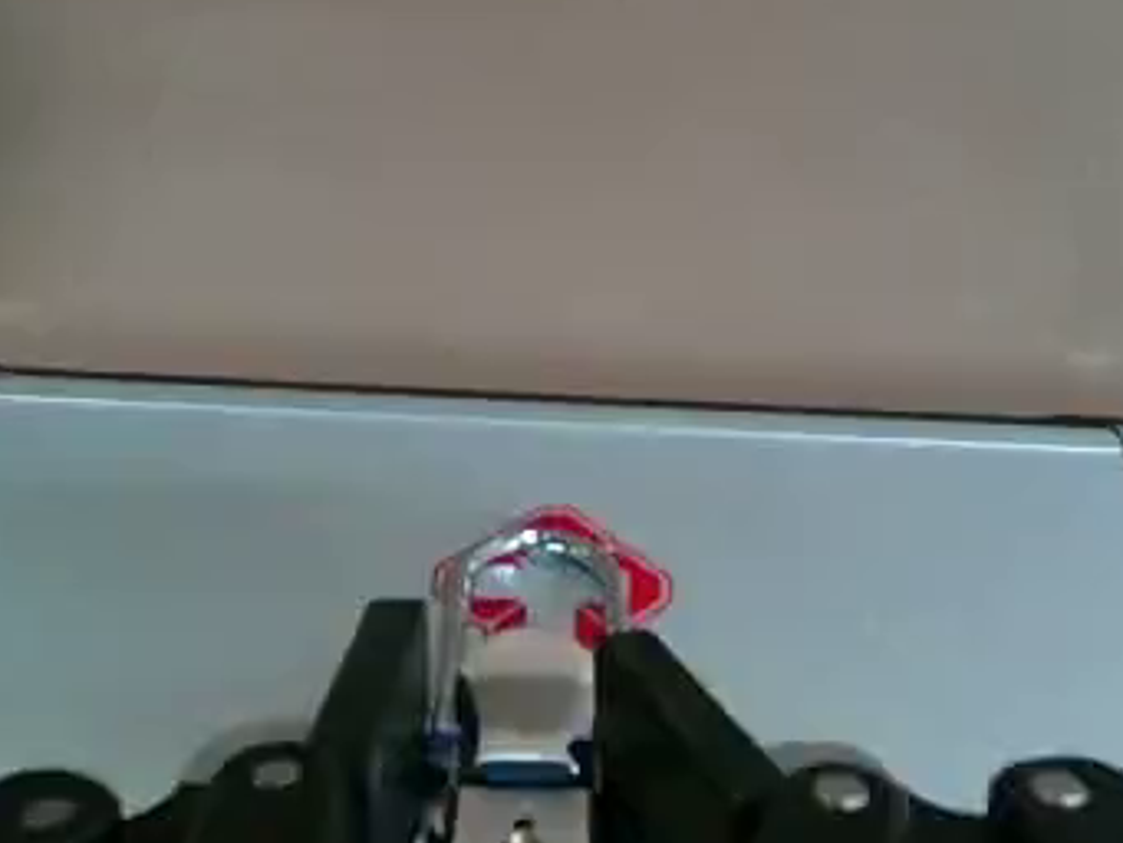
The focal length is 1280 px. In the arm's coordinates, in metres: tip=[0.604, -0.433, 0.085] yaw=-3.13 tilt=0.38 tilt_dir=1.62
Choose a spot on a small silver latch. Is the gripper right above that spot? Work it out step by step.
Small silver latch: at (521, 752)
Spot straight below the gripper: (531, 672)
Gap right in the image ≈ -0.001 m
Gap up in the image ≈ -0.003 m
Image right, in the arm's axes = (cos(yaw), sin(yaw)) = (cos(-3.13), sin(-3.13)) = (-1.000, -0.012)
Image up, in the arm's axes = (-sin(yaw), cos(yaw)) = (0.012, -1.000)
Move = gap right × image right + gap up × image up = -0.001 × (-1.000, -0.012) + (-0.003) × (0.012, -1.000) = (0.001, 0.003) m
New position = tip + move = (0.604, -0.433) + (0.001, 0.003) = (0.605, -0.430) m
Length of the move = √(0.001² + 0.003²) = 0.003 m
Lined up (within 0.02 m)? 0.003 < 0.02, so yes
